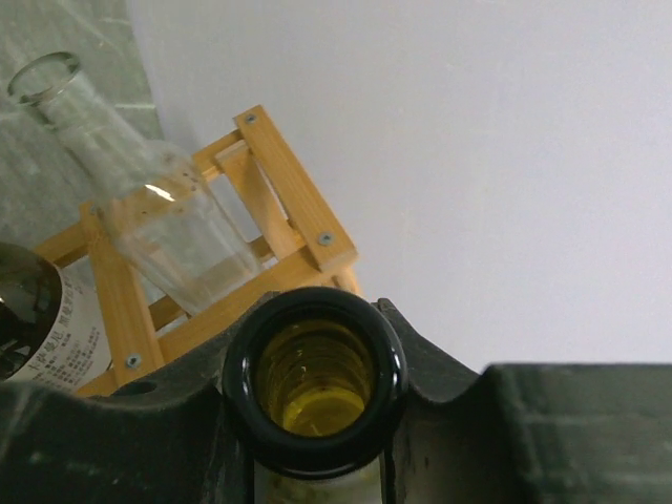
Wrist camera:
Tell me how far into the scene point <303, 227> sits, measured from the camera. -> Somewhere near 22.6 cm.
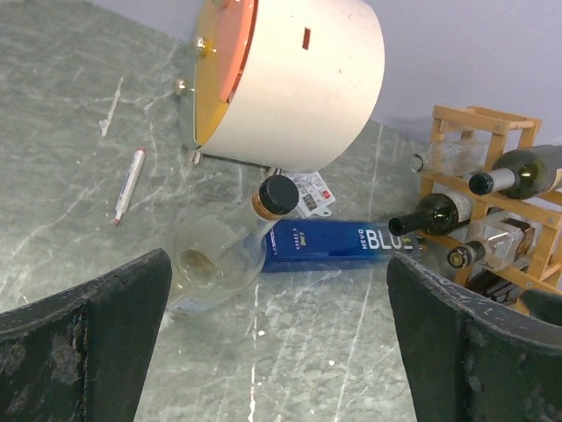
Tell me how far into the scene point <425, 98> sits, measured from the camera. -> Somewhere near 74.6 cm.
